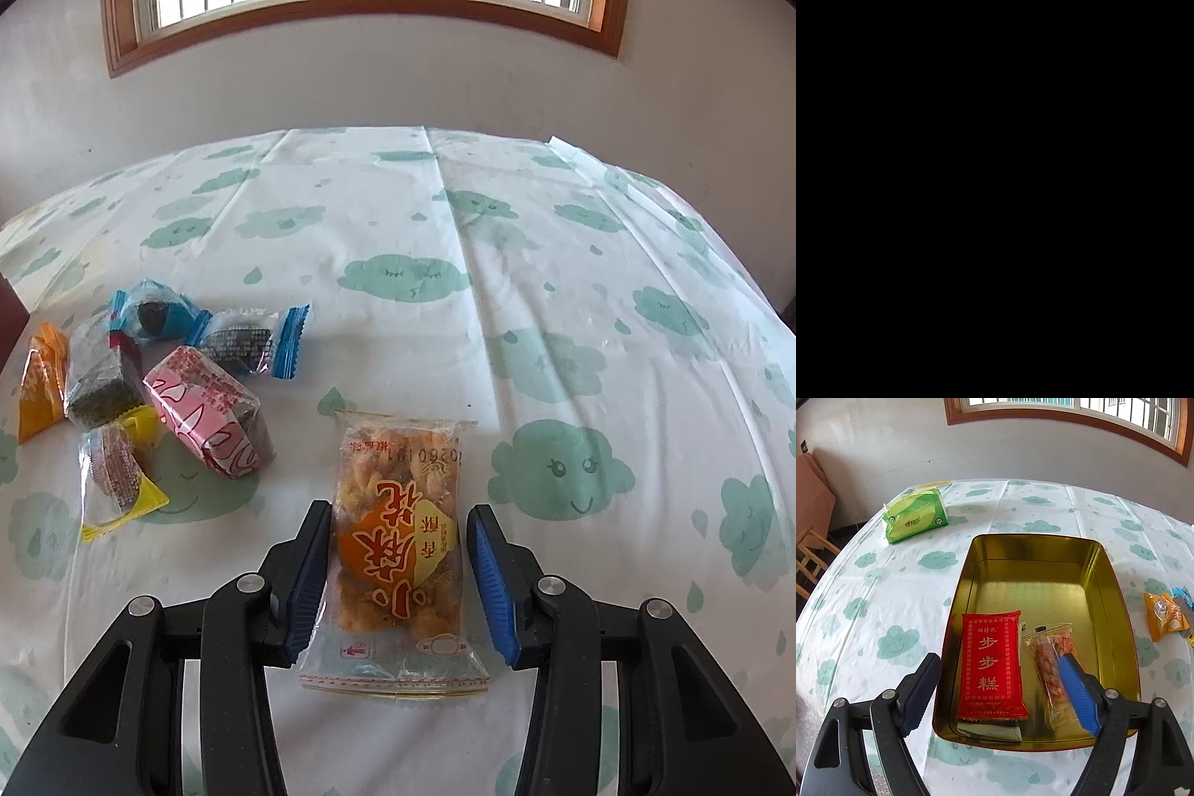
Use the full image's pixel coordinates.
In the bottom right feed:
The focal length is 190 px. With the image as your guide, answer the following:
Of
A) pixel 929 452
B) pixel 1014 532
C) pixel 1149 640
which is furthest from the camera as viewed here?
pixel 929 452

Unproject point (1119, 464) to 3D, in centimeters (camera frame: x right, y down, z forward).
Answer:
(72.4, -80.6, 73.2)

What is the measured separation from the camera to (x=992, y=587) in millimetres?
250

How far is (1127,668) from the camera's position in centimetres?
13.9

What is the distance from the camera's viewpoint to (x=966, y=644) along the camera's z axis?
0.572 ft

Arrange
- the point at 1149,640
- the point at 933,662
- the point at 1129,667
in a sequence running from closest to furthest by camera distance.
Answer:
1. the point at 933,662
2. the point at 1129,667
3. the point at 1149,640

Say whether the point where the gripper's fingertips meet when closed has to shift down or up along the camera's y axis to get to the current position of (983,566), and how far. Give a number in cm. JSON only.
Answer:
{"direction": "up", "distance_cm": 8.6}

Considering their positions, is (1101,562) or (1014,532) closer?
(1101,562)

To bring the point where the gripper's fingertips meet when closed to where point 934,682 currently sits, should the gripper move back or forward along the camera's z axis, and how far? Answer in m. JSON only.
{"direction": "back", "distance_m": 0.034}

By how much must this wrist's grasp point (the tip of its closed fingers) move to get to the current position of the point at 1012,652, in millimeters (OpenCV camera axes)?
(13, 9, 37)

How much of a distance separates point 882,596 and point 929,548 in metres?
0.12

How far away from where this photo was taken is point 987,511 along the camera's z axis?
375mm

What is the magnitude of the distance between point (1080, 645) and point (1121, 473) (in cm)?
120.2

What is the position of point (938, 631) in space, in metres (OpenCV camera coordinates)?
(-0.069, 0.041, 0.220)

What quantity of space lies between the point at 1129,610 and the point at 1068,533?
0.17m

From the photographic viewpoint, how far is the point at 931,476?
1103 mm

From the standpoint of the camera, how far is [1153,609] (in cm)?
19.0

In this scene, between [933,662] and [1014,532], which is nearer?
[933,662]

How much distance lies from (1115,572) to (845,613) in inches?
17.84

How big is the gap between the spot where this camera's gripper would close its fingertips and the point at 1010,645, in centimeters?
4.2

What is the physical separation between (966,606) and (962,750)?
0.16 metres

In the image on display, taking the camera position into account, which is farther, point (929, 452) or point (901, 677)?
point (929, 452)

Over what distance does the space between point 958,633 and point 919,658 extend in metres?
0.07

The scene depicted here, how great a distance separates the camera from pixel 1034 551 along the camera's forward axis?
25.6 cm

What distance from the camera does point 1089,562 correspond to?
25.0 centimetres

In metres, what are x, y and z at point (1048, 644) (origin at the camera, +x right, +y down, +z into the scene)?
(0.053, 0.046, 0.178)

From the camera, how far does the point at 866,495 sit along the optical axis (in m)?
1.28
